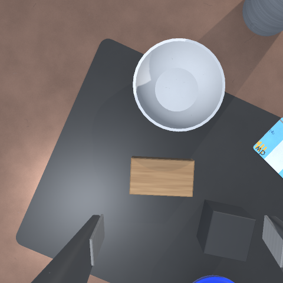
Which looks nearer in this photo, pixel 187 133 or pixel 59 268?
pixel 59 268

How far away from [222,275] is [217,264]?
17 mm

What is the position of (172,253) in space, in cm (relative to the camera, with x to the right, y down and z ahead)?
(3.9, 14.1, 32.4)

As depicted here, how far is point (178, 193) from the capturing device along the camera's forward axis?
0.297 meters

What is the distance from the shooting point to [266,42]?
31.0 cm

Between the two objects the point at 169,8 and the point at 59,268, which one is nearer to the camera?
the point at 59,268

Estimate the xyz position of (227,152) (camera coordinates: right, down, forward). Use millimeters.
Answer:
(107, 14, 316)

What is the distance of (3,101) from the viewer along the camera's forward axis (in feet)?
1.075

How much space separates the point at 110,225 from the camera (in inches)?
12.84

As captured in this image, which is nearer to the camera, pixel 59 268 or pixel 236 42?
pixel 59 268

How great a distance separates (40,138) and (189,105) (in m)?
0.187

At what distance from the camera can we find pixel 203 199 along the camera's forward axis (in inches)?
12.58

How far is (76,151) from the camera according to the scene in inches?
12.76

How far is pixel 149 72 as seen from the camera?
30.2 cm

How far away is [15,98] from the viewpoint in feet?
1.072

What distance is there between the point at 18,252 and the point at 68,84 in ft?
0.715

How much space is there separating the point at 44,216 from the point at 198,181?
0.645 ft
